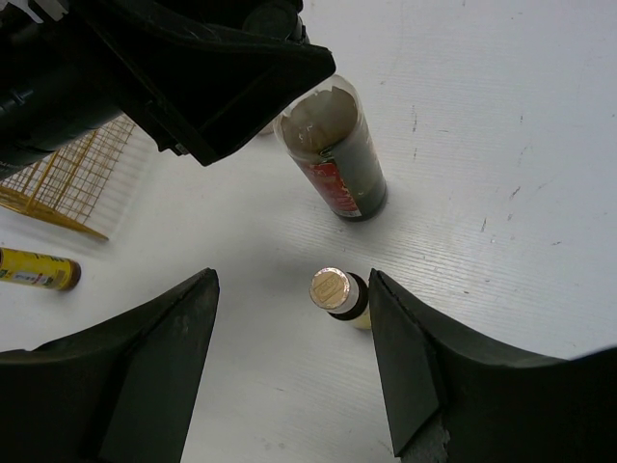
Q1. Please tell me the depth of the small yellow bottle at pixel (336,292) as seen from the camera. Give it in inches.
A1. 9.5in.

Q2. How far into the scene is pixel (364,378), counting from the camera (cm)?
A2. 36.7cm.

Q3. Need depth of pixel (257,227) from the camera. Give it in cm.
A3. 44.5cm.

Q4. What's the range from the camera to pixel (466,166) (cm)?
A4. 38.9cm.

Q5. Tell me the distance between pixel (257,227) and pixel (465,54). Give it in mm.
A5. 306mm.

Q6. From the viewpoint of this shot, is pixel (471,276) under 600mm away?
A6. Yes.

